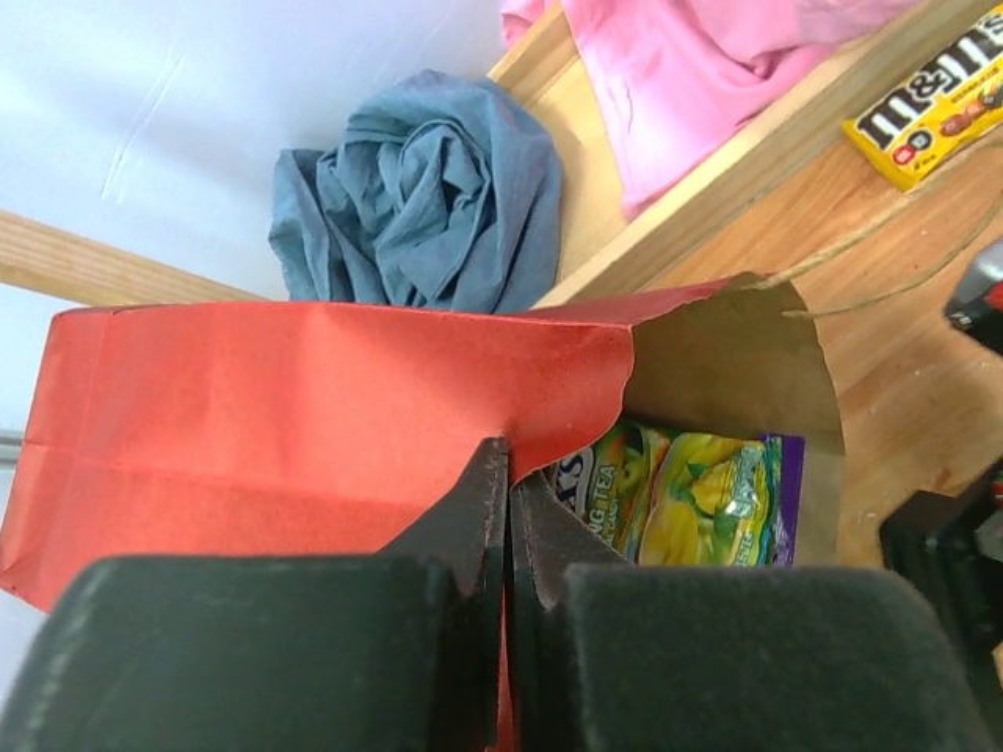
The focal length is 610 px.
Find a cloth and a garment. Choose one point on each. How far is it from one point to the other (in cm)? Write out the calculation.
Cloth: at (423, 196), depth ≈ 46.3 cm
Garment: at (706, 80), depth ≈ 41.9 cm
Gap in the image plane ≈ 21.2 cm
Depth gap = 46.3 − 41.9 = 4.4 cm
Straight-line distance = √(gap in the image plane² + depth gap²) = √(21.2² + 4.4²) = 21.7 cm
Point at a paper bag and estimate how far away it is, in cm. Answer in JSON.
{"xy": [282, 406], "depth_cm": 16.5}
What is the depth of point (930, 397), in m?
0.330
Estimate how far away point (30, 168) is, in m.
0.473
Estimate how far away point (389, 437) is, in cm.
15.0
